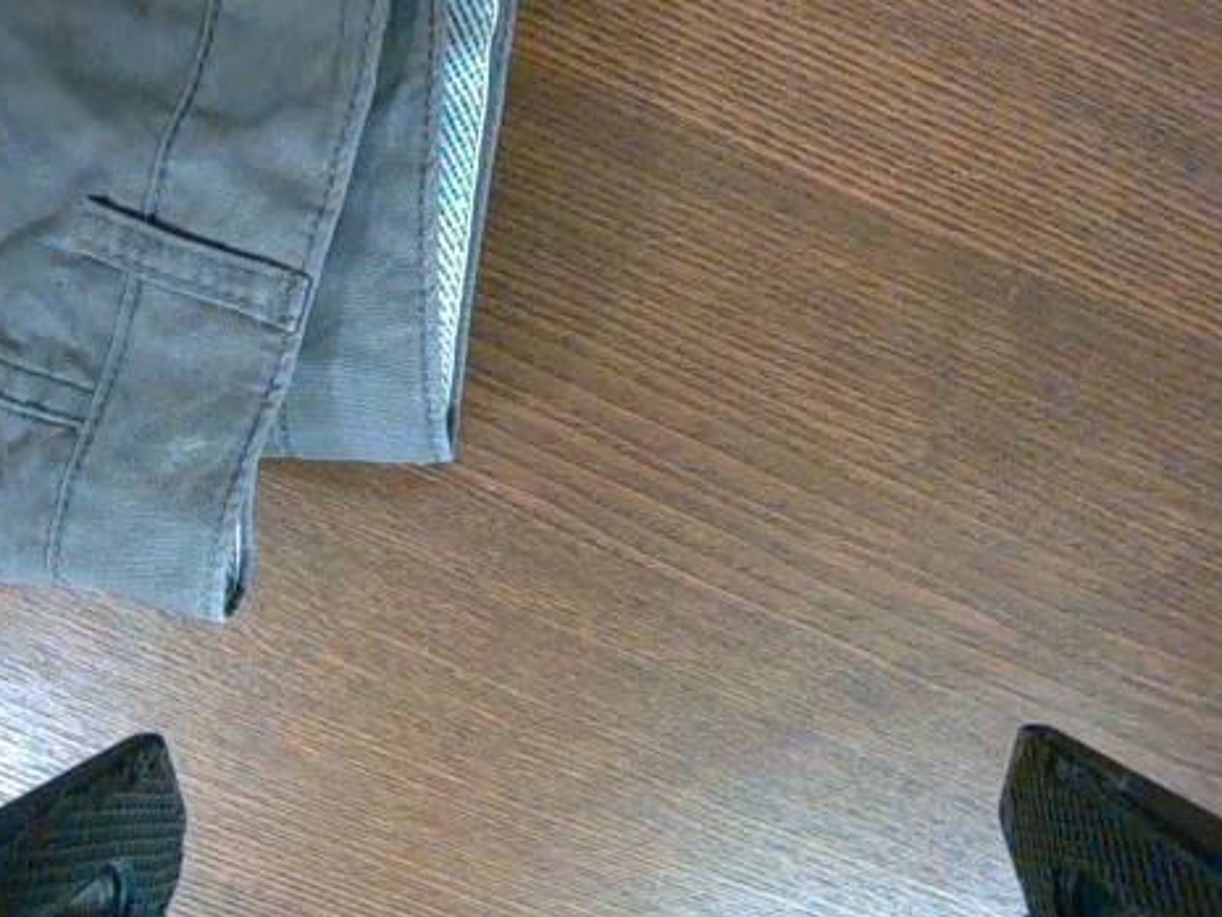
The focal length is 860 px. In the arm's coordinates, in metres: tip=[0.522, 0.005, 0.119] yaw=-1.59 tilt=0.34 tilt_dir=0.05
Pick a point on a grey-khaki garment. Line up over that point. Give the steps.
Grey-khaki garment: pixel (119, 206)
Spot straight below the gripper: (608, 550)
Error right in the picture ~ -0.098 m
Error up in the picture ~ 0.078 m
Picture right, in the arm's axes = (cos(yaw), sin(yaw)) = (cos(-1.59), sin(-1.59)) = (-0.019, -1.000)
Picture up, in the arm's axes = (-sin(yaw), cos(yaw)) = (1.000, -0.019)
Move = error right * picture right + error up * picture up = -0.098 * (-0.019, -1.000) + 0.078 * (1.000, -0.019) = (0.080, 0.097) m
Target = tip + move = (0.522, 0.005) + (0.080, 0.097) = (0.602, 0.102) m
Length of the move = sqrt(0.080**2 + 0.097**2) = 0.126 m
Already lined up (within 0.02 m)? 0.126 >= 0.02, so no
